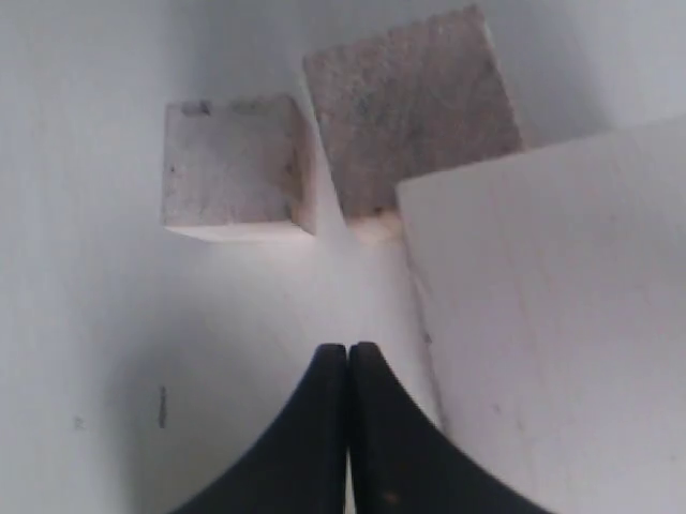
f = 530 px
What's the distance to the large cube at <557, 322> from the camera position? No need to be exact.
10 centimeters
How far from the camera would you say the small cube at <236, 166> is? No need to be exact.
16 centimeters
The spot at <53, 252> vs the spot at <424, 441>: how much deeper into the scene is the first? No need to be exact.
13 centimeters
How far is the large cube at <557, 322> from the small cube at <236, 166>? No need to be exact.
10 centimeters
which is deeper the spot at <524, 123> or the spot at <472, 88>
The spot at <524, 123>
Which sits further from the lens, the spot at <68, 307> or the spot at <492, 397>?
The spot at <68, 307>
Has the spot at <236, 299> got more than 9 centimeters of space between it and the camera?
Yes
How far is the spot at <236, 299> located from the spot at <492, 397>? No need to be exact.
11 centimeters
